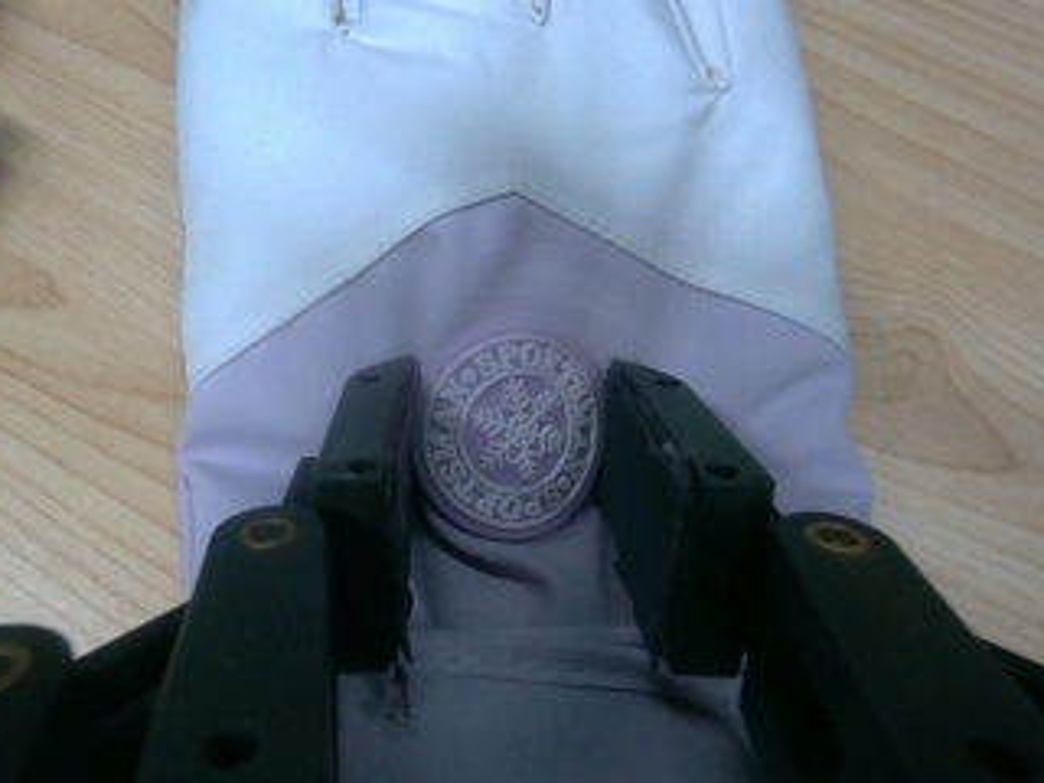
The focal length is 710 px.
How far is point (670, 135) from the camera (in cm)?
10.5
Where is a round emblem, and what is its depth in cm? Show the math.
Location: (510, 432)
Edge pixels: (510, 337), (510, 536)
Apparent span = 536 - 337 = 199 px
Physical span ≈ 2.7 cm
Depth = focal length × physical span / apparent span = 710 × 2.7 / 199 = 9.6 cm
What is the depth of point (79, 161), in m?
0.145
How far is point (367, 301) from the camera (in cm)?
9.7
